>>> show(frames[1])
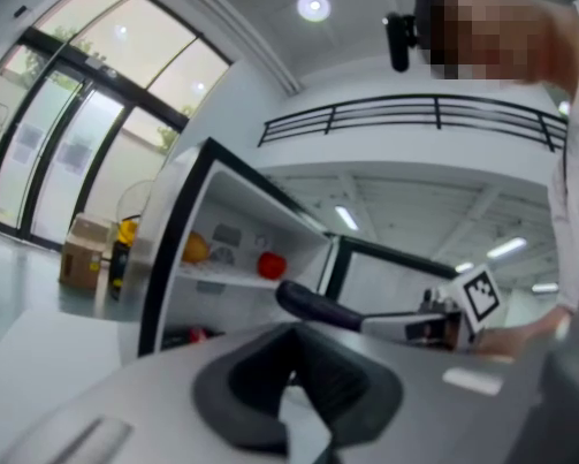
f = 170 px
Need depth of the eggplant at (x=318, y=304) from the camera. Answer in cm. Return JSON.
{"result_cm": 21}
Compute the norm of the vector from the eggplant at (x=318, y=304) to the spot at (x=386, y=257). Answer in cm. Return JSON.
{"result_cm": 31}
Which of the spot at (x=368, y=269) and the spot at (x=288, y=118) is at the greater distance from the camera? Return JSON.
{"result": "spot at (x=288, y=118)"}
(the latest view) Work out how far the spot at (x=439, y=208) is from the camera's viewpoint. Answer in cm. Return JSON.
{"result_cm": 231}
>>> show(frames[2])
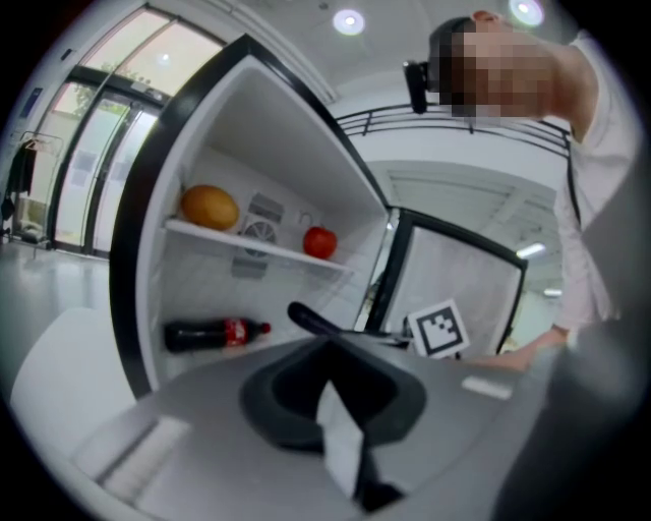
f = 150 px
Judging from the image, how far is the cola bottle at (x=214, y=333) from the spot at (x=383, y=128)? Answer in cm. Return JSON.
{"result_cm": 281}
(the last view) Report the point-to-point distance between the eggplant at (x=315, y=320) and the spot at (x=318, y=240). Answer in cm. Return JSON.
{"result_cm": 16}
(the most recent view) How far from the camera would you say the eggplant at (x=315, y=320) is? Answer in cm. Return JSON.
{"result_cm": 28}
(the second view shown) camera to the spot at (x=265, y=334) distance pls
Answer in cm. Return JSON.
{"result_cm": 39}
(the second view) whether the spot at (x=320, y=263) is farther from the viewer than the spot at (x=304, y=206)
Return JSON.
{"result": false}
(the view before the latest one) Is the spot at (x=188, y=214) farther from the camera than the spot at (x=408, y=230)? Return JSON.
{"result": false}
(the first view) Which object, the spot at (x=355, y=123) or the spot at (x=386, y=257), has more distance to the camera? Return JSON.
{"result": "spot at (x=355, y=123)"}
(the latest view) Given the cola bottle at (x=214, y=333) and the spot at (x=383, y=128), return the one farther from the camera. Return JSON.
{"result": "spot at (x=383, y=128)"}
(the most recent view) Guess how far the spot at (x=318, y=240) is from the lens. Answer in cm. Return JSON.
{"result_cm": 33}
